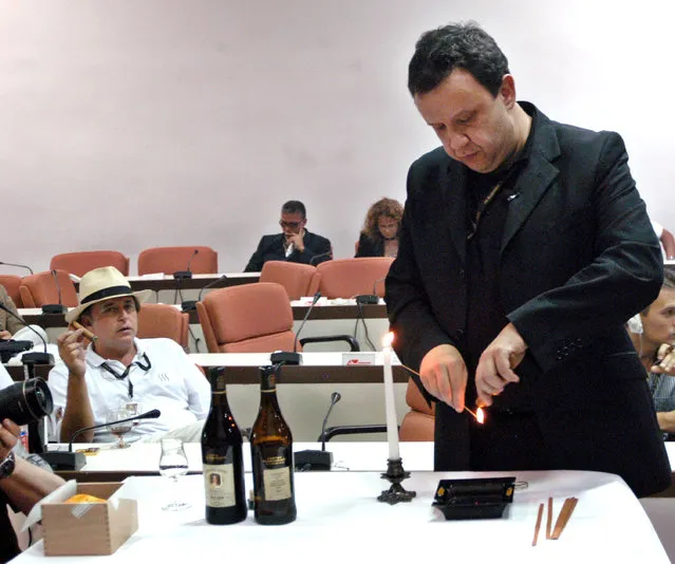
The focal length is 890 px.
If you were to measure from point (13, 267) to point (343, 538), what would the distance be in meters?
8.90

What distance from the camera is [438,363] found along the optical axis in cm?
153

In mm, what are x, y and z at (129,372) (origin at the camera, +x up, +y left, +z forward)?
(-336, 775, 3328)

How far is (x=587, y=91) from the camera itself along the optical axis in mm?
8953

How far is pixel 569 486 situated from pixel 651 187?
806 centimetres

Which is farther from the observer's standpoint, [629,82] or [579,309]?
[629,82]

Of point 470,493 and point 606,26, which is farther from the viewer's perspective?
point 606,26

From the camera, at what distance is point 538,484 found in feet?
5.16

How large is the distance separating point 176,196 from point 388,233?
309cm

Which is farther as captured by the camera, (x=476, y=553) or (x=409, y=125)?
(x=409, y=125)

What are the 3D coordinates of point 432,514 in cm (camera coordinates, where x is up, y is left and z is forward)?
(-39, -16, 150)

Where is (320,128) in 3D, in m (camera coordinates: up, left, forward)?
(1.62, 0.18, 9.39)

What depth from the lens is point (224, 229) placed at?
9672mm

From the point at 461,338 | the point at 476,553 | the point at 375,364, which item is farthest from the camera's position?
the point at 375,364

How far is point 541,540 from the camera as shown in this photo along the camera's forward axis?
53.5 inches

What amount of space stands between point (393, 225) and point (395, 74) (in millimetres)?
2541

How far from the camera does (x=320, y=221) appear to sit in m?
9.53

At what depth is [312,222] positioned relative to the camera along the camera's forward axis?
9.53 meters

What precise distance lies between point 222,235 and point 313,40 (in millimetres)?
2270

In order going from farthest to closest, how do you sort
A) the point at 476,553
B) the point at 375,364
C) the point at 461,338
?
the point at 375,364
the point at 461,338
the point at 476,553

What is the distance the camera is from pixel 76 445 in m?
2.71

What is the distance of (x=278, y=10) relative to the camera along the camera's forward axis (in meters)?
9.35

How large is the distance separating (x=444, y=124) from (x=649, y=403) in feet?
1.98
